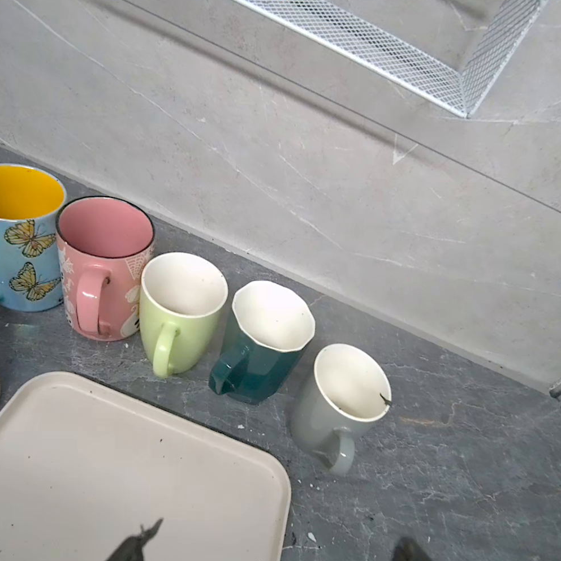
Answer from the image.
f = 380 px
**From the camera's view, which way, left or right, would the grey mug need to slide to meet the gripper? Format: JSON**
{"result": "left"}

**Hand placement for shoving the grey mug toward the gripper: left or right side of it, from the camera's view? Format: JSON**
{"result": "right"}

